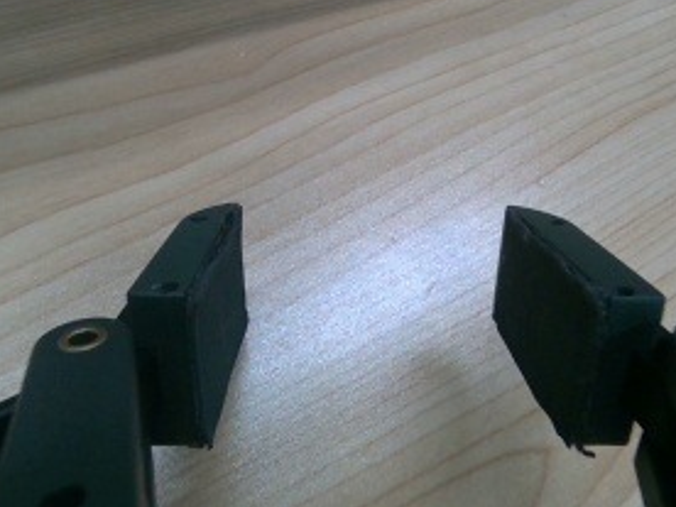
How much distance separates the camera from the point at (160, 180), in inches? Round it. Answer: 5 in
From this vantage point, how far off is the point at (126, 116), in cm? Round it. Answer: 14 cm
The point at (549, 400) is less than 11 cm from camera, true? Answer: Yes
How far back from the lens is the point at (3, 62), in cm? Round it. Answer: 14 cm
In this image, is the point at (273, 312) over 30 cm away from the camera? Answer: No
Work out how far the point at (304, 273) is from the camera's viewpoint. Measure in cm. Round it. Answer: 12 cm
